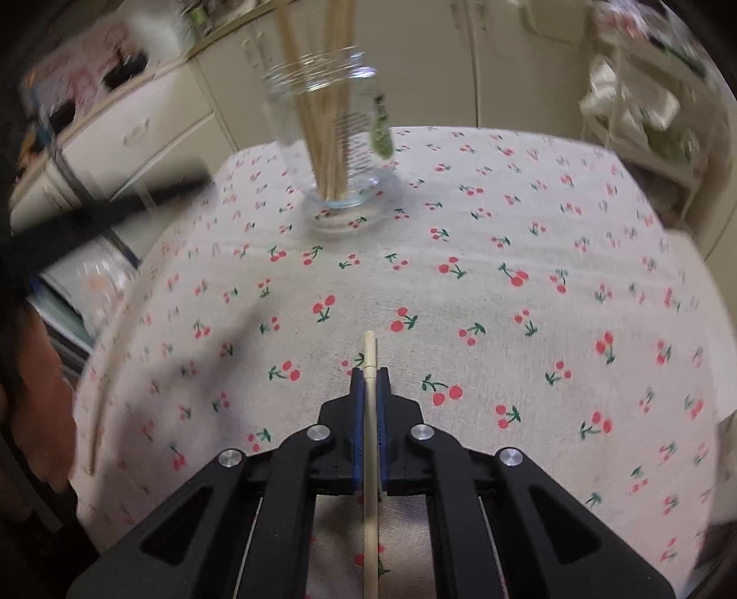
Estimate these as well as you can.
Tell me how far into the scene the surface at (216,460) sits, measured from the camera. ~6.1 centimetres
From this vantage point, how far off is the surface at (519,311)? ~13.3 centimetres
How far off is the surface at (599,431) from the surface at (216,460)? ~15.0 centimetres
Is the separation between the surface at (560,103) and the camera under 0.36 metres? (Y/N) N
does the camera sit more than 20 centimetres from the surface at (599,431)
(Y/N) N
